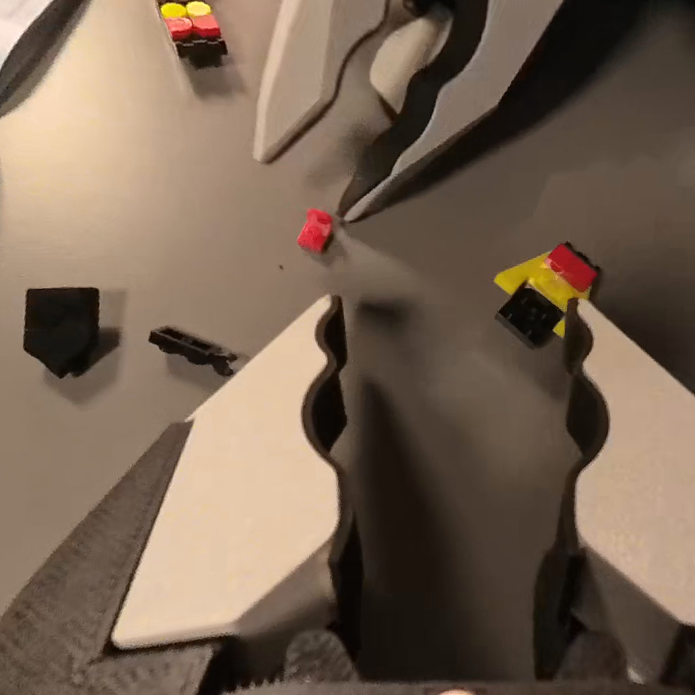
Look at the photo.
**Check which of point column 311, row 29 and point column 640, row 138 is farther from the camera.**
point column 640, row 138

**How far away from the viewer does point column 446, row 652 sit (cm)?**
about 13.3 cm

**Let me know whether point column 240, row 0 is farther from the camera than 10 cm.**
yes

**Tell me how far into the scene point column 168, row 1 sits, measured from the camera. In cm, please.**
about 21.1 cm

